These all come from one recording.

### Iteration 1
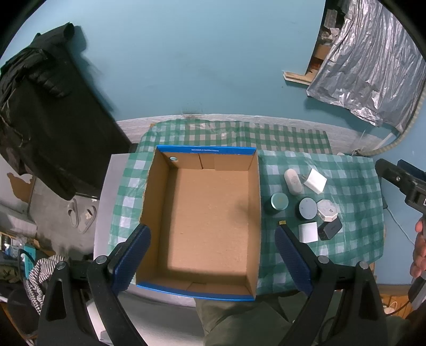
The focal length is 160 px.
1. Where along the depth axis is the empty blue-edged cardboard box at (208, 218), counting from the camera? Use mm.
401

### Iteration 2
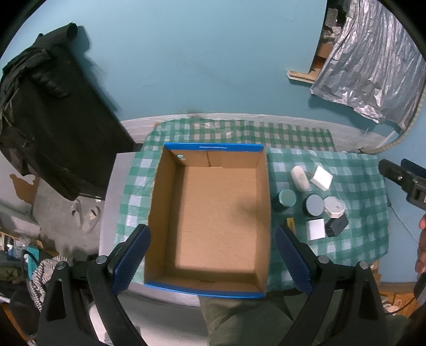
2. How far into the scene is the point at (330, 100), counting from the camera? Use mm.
591
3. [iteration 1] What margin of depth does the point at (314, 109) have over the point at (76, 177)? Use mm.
101
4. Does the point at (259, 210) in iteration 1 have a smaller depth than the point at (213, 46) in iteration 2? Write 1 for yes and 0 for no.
1
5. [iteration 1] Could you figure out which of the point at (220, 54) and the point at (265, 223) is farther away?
point at (220, 54)
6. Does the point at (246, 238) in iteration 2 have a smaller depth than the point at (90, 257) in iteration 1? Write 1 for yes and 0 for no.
1
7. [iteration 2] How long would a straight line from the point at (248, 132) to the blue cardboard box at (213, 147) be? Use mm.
584
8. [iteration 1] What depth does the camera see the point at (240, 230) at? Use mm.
385
